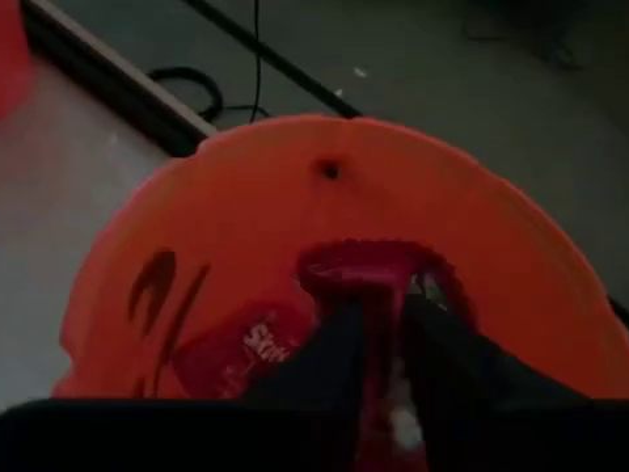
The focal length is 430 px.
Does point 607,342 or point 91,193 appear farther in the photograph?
point 91,193

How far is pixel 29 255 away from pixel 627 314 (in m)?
1.741

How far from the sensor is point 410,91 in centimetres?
172.9

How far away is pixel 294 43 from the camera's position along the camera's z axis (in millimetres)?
1697

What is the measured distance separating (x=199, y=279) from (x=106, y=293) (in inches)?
2.65

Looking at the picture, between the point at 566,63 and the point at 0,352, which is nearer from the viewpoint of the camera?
the point at 0,352

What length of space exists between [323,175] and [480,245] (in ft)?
0.236

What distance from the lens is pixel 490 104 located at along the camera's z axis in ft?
5.963

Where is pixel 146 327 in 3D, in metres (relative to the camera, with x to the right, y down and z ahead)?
(-0.061, 0.033, 0.160)

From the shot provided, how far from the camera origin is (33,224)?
0.847 feet

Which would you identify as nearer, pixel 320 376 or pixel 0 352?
pixel 320 376

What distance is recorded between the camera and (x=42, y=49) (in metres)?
0.319

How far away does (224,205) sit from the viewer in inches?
6.64

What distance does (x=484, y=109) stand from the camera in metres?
1.789

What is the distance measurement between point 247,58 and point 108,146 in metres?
1.439

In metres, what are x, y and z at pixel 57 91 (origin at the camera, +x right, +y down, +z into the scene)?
(-0.179, -0.101, 0.310)

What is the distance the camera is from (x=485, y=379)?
0.061m
